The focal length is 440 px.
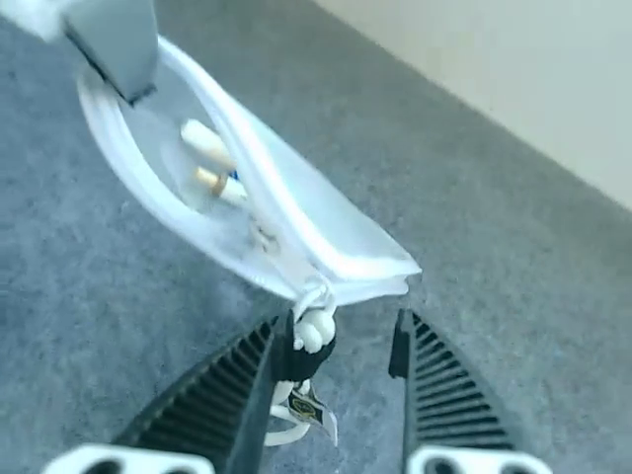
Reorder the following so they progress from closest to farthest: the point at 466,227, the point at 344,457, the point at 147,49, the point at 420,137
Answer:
the point at 147,49
the point at 344,457
the point at 466,227
the point at 420,137

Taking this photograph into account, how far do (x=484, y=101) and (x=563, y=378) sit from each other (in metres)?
0.32

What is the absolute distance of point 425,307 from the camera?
311mm

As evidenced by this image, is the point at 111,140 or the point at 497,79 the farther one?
the point at 497,79

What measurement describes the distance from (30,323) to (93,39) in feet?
0.63

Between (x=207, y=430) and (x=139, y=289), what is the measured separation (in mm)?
217

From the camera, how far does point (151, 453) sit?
2.93 inches

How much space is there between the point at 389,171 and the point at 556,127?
0.625 ft

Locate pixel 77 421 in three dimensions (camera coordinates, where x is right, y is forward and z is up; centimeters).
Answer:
(-12.5, 22.4, -9.2)

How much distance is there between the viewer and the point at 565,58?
422mm

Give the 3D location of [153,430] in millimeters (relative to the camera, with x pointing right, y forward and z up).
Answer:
(-31, 80, -35)

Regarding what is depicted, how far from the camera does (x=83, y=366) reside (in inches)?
9.52

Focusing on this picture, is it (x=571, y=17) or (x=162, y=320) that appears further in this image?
(x=571, y=17)

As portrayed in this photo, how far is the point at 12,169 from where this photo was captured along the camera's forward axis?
0.32 metres

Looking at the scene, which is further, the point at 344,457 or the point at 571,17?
the point at 571,17

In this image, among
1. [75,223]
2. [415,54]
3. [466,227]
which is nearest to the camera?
[75,223]

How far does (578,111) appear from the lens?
433mm

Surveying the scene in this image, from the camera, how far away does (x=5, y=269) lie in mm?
271

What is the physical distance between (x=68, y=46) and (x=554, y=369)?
0.51 m

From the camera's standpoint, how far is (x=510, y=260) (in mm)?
359

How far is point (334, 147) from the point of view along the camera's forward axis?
16.27 inches

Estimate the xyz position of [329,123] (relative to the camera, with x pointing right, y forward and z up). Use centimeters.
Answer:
(0.2, 43.7, 11.1)

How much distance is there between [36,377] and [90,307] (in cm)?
4.7
